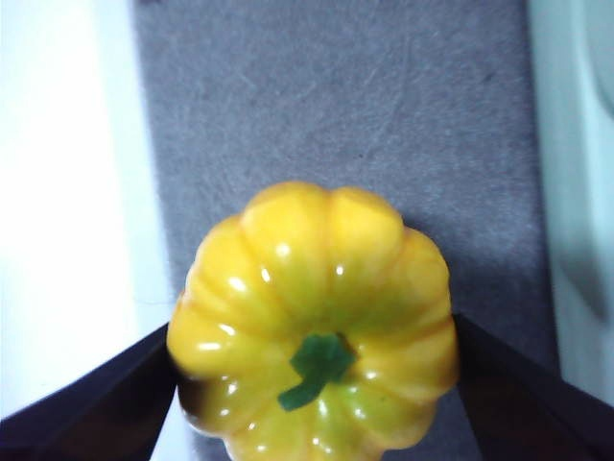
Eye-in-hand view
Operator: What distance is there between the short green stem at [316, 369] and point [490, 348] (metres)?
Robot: 0.040 metres or so.
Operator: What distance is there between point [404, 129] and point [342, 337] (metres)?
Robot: 0.109 metres or so.
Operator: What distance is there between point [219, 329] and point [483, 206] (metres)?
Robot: 0.128 metres or so.
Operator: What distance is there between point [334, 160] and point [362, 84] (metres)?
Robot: 0.033 metres or so.
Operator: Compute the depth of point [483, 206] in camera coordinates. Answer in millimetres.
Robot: The depth is 180 millimetres.
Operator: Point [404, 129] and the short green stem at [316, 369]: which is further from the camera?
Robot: Point [404, 129] is further away.
